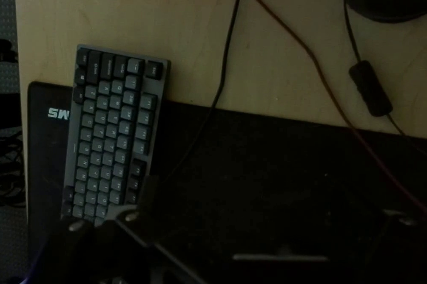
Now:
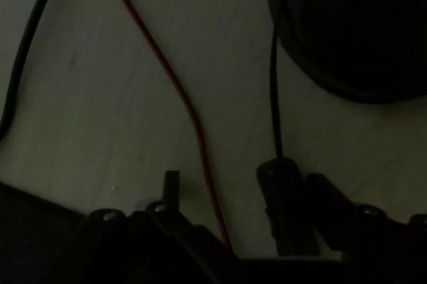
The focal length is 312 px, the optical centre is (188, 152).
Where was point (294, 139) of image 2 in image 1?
[365, 51]
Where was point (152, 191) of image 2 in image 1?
[296, 96]
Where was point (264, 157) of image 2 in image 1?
[351, 64]
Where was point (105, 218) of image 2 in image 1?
on the gripper
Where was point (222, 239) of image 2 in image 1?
[337, 111]
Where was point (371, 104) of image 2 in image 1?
[405, 21]
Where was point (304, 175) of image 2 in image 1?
[375, 68]
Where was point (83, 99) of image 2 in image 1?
[255, 61]
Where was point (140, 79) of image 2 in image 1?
[280, 44]
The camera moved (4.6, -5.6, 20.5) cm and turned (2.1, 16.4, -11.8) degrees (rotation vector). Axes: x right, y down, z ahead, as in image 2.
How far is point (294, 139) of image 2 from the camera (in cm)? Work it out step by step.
Match in image 1: (365, 51)
Lens distortion: small
Without the rotation = (365, 51) rotated by (-2.1, -16.4, 11.8) degrees = (274, 99)
Disparity in y = 99 - 139 = -40 px
Pixels from centre = 99 - 152 = -53 px
Depth = (focal length · move down - pixels from centre · move ahead) / disparity = (312 · (-5.6) - (-53) · 20.5) / (-40) = (-1747.2 - (-1086.5)) / (-40) = -660.7 / (-40) = 16.5 cm
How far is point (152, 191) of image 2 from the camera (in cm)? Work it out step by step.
Match in image 1: (296, 96)
Lens distortion: small
Without the rotation = (296, 96) rotated by (-2.1, -16.4, 11.8) degrees = (210, 124)
Disparity in y = 124 - 191 = -67 px
Pixels from centre = 124 - 152 = -28 px
Depth = (focal length · move down - pixels from centre · move ahead) / disparity = (312 · (-5.6) - (-28) · 20.5) / (-67) = (-1747.2 - (-574)) / (-67) = -1173.2 / (-67) = 17.5 cm
